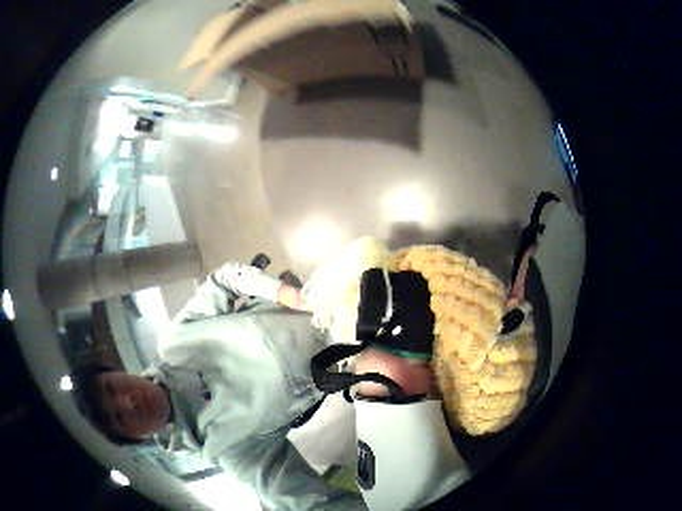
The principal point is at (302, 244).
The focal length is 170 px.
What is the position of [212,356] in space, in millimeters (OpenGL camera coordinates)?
(-194, -242, -281)

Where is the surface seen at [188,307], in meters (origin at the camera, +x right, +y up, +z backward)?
(-0.346, -0.193, -0.419)

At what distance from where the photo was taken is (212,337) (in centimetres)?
32.3

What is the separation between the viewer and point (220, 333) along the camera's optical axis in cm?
34.1

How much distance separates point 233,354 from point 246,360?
0.03 m

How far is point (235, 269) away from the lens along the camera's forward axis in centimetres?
47.2

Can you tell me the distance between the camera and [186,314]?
0.40 metres

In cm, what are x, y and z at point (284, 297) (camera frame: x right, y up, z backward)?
(-4.7, -13.7, -41.6)

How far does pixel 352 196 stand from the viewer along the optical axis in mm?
196

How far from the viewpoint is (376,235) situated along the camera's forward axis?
0.18 metres

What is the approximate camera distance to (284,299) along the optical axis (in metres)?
0.42

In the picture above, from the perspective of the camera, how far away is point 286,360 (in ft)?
1.08

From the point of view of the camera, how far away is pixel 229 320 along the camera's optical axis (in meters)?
0.38
